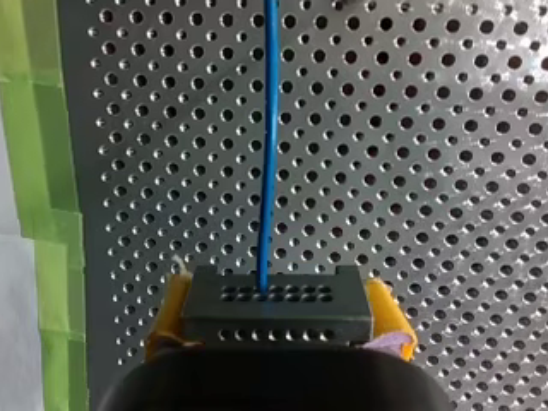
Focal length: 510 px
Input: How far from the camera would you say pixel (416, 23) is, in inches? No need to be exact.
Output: I'd estimate 13 inches.
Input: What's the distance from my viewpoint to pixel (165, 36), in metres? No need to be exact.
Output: Roughly 0.34 metres.
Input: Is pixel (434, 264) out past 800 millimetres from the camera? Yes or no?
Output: no
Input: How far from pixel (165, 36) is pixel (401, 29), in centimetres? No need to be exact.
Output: Looks like 15 centimetres.
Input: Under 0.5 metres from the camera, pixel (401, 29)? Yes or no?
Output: yes
